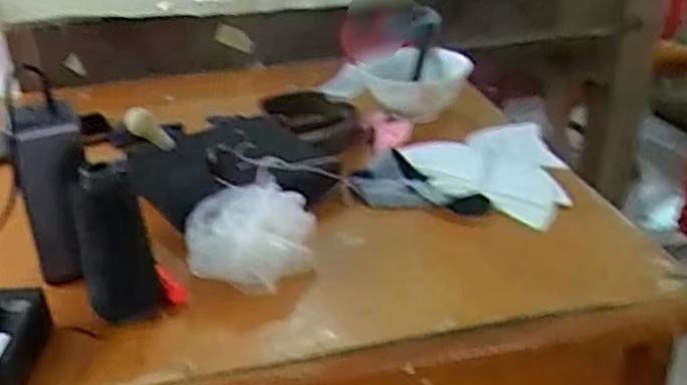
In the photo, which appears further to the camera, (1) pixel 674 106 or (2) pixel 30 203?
(1) pixel 674 106

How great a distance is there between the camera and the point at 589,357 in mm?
506

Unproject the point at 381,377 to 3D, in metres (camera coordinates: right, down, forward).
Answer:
(0.025, 0.121, 0.467)

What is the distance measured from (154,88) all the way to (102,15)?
162 millimetres

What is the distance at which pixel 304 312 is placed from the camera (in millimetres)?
495

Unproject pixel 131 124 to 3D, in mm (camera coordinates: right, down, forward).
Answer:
(-184, -59, 618)

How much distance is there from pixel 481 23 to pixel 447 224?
672mm

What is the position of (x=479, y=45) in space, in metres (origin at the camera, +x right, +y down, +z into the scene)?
(0.239, -0.259, 1.258)

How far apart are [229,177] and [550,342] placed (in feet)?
0.939

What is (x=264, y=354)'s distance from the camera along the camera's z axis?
1.530 feet

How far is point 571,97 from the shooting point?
5.096 ft

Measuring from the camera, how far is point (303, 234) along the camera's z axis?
1.794 ft

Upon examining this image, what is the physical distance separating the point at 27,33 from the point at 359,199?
567mm

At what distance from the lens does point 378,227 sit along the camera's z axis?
613mm

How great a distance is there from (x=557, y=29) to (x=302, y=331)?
985 millimetres

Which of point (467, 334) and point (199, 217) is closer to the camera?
point (467, 334)

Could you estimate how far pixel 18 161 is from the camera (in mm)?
504

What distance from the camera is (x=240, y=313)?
498 mm

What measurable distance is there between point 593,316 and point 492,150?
0.272m

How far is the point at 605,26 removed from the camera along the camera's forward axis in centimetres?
132.6

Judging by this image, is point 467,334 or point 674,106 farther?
point 674,106

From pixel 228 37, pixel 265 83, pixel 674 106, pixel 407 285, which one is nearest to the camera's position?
pixel 407 285

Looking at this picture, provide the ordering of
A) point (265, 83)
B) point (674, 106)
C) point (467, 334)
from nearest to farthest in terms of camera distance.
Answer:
point (467, 334), point (265, 83), point (674, 106)
